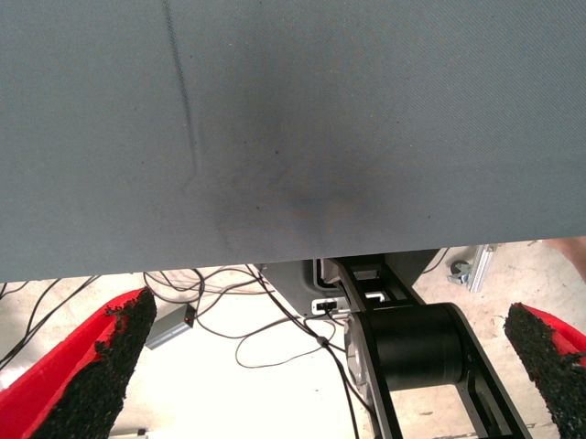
Input: Is the surface at (x=376, y=93) more in the foreground than the surface at (x=539, y=323)? Reply YES or NO.
Output: NO
Input: From the surface at (x=414, y=136), how far is the surface at (x=255, y=381)? Roughly is fine. Use a full sentence.
Output: Between the surface at (x=414, y=136) and the surface at (x=255, y=381), the distance is 164 centimetres.
Input: Depth estimate for the surface at (x=414, y=136), please. Roughly is fine. Use a full sentence.
Output: The surface at (x=414, y=136) is at a depth of 21 centimetres.
Input: The surface at (x=255, y=381) and the surface at (x=212, y=222): which one is nearer to the camera? Use a full sentence.
Output: Of the surface at (x=255, y=381) and the surface at (x=212, y=222), the shallower in depth is the surface at (x=212, y=222).
Input: How far away from the viewer does the surface at (x=236, y=347) sit? Roughly is fine. Use a full sentence.
Output: Seen from the camera, the surface at (x=236, y=347) lies at a depth of 150 centimetres.
Input: How far apart, point to point, are the surface at (x=177, y=322) and the surface at (x=236, y=347)? Roughly is fine. Use a full sentence.
Output: distance from the surface at (x=177, y=322) to the surface at (x=236, y=347) is roughly 30 centimetres
Input: From where this photo was taken, how far away is the surface at (x=177, y=322)? Roughly is fine. Use a full sentence.
Output: Seen from the camera, the surface at (x=177, y=322) lies at a depth of 132 centimetres.
Input: Find the real distance, not the image one, between the surface at (x=376, y=93) and the surface at (x=212, y=222). Roughly is fine. Use a full sentence.
Output: Between the surface at (x=376, y=93) and the surface at (x=212, y=222), the distance is 12 centimetres.
